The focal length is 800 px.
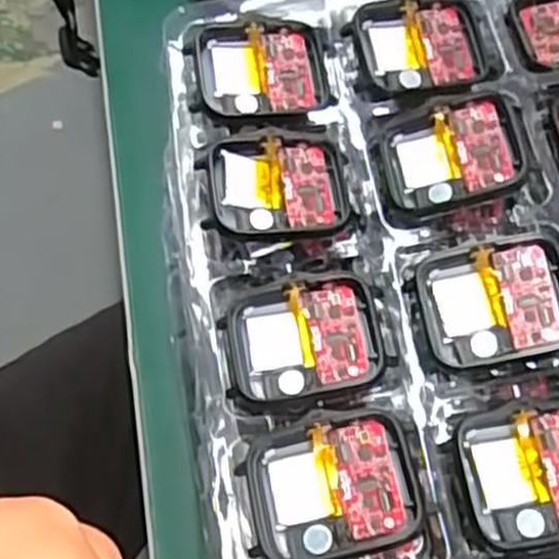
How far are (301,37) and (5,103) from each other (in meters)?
1.09

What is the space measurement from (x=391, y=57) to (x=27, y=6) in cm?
122.9

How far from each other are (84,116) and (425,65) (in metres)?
1.06

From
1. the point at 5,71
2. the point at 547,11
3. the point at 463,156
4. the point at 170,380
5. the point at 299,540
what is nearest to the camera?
the point at 299,540

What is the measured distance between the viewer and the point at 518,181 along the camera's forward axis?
0.25m

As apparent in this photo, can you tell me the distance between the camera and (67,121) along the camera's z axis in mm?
1258

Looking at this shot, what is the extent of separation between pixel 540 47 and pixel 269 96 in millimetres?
95

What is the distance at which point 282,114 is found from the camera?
0.886ft

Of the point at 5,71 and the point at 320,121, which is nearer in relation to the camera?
the point at 320,121

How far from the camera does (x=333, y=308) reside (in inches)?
9.36

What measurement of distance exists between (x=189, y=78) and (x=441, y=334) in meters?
0.13

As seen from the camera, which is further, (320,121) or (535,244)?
(320,121)

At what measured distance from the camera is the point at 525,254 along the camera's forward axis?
23.4 cm

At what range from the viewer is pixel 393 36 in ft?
0.92

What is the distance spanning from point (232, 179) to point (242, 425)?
81 millimetres

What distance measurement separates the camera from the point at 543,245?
0.768ft

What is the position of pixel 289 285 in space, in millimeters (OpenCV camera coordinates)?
(3, 2, 241)

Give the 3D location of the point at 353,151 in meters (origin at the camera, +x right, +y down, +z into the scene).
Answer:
(0.025, -0.042, 0.268)

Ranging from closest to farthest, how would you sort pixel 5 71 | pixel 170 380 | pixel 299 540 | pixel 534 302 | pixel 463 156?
pixel 299 540
pixel 534 302
pixel 463 156
pixel 170 380
pixel 5 71

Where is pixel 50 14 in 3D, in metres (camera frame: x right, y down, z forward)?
(-0.373, -0.430, 1.356)

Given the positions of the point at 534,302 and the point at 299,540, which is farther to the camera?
the point at 534,302

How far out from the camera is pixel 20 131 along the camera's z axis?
1.26 metres

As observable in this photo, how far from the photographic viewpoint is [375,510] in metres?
0.20
